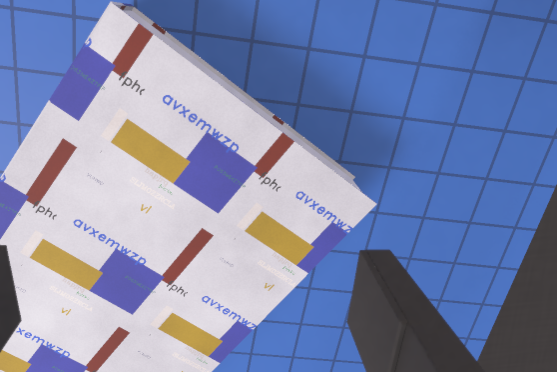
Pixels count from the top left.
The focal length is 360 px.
displacement to the point at [118, 18], fingertip origin, gripper axes
I need it in millimeters. Number only. Positive means right and up and forward.
=> (-34, +62, +85)
Check whether the point at [98, 249] lies right of the TCP. (Y/N)
=> N
How far sideways must you move the gripper to be aligned with the book? I need it in millimeters. Number only. Count right as positive.
=> -26
how far forward along the gripper's pointing direction is the book relative to the finger tips
I need it in millimeters. Number only.
=> 84
